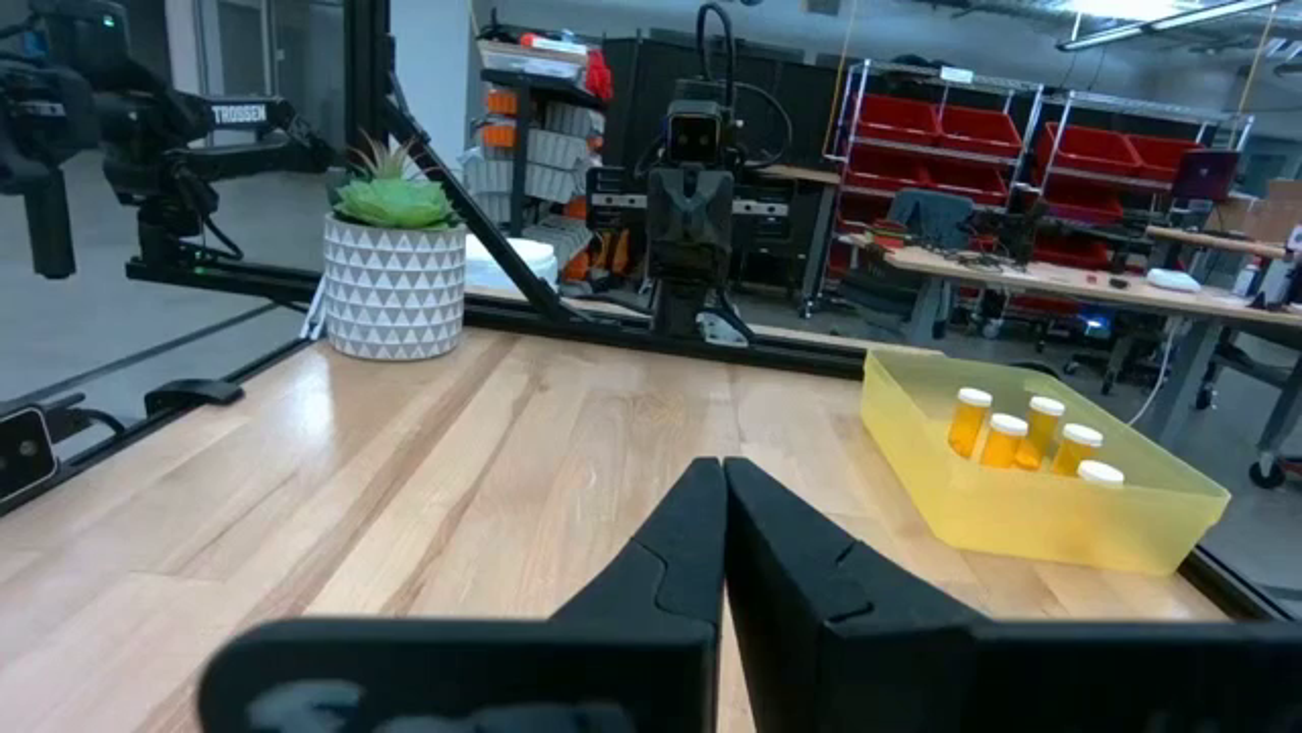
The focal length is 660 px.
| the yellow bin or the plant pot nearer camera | the yellow bin |
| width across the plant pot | 0.12 m |
